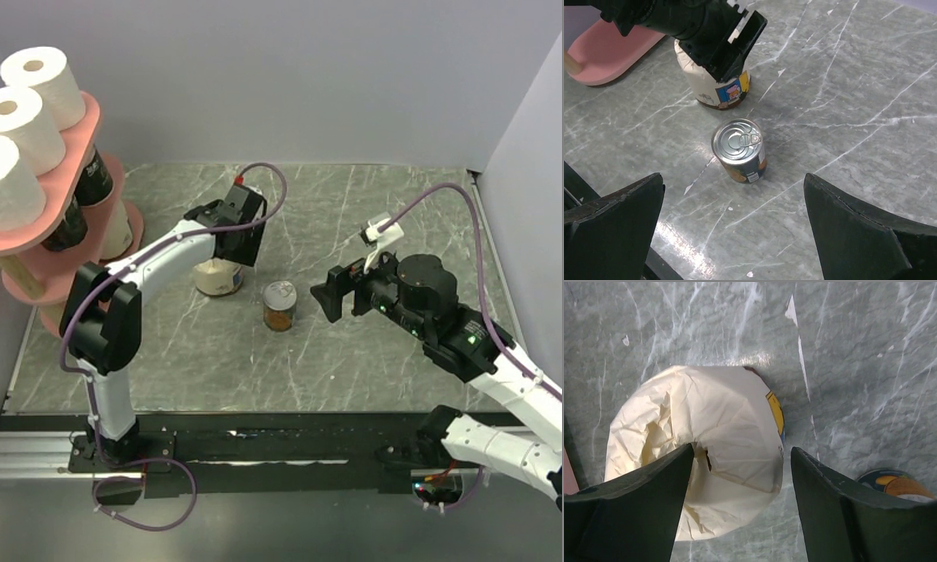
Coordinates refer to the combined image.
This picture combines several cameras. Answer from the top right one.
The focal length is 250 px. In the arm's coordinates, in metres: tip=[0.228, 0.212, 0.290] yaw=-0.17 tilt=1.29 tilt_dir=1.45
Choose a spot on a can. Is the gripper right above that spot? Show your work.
Can: at (740, 150)
Spot straight below the gripper: (767, 227)
Offset right in the picture ≈ -0.027 m
Offset up in the picture ≈ 0.093 m
Picture right, in the arm's axes = (cos(yaw), sin(yaw)) = (cos(-0.17), sin(-0.17)) = (0.986, -0.169)
Picture up, in the arm's axes = (-sin(yaw), cos(yaw)) = (0.169, 0.986)
Move = offset right × picture right + offset up × picture up = -0.027 × (0.986, -0.169) + 0.093 × (0.169, 0.986) = (-0.011, 0.096) m
New position = tip + move = (0.228, 0.212) + (-0.011, 0.096) = (0.217, 0.308) m
Length of the move = √((-0.011)² + 0.096²) = 0.097 m
Lined up (within 0.02 m)? 0.097 ≥ 0.02, so no
